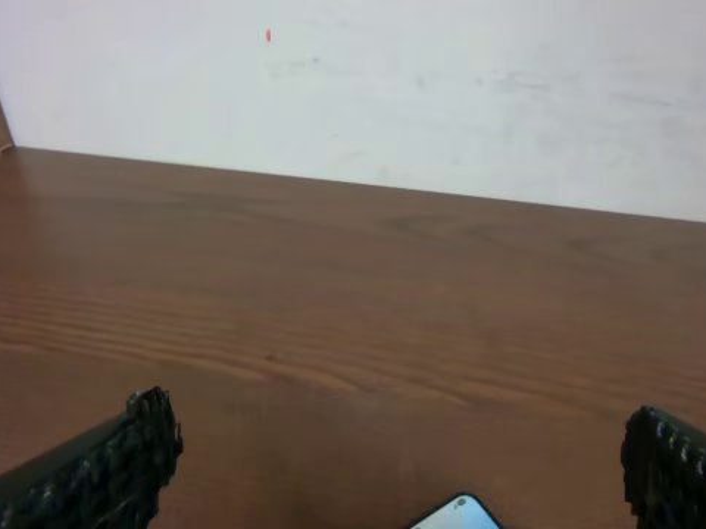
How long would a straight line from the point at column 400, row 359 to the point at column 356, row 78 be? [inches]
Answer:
13.9
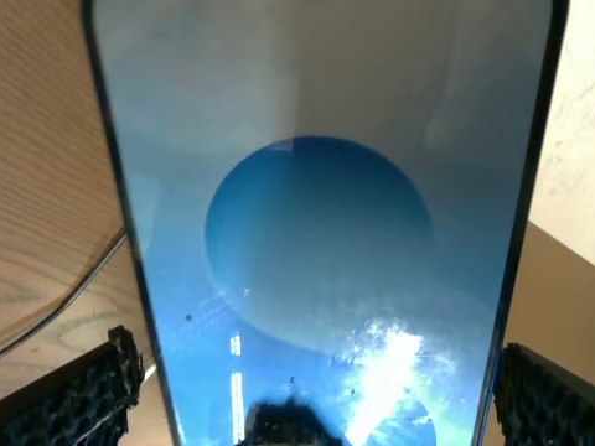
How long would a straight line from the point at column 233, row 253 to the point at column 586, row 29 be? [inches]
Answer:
19.8
